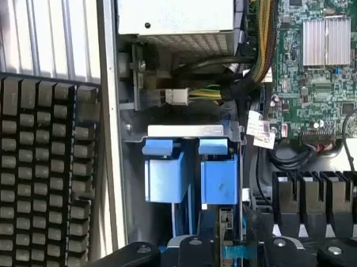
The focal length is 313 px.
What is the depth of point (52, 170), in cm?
32.7
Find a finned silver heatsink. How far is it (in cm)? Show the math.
Location: (327, 41)
Opposite edges: (326, 17), (326, 66)
Apparent size = 66 - 17 = 49 px
Actual size ≈ 4.6 cm
Depth = focal length * actual size / apparent size = 313 * 4.6 / 49 = 29.4 cm
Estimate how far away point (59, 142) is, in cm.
32.2
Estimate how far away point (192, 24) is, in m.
0.166
